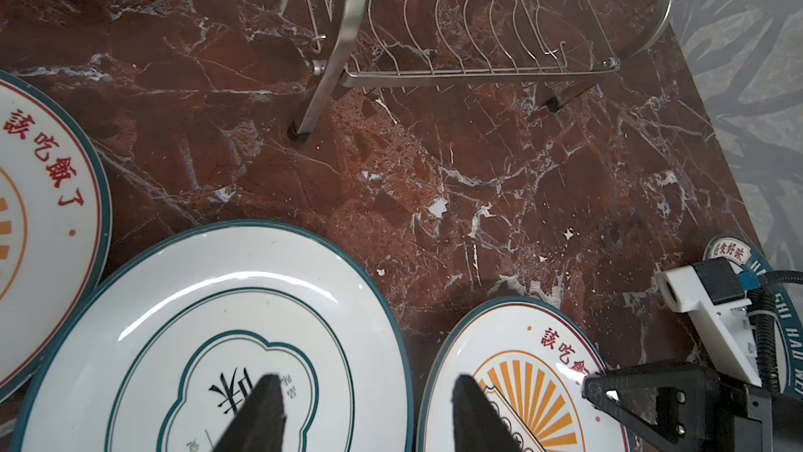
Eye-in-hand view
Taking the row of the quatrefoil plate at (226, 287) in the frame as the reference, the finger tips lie below it.
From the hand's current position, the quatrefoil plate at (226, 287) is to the left.
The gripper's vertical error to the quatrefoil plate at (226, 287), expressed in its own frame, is 8 centimetres down.
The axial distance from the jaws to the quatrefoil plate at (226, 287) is 13 centimetres.
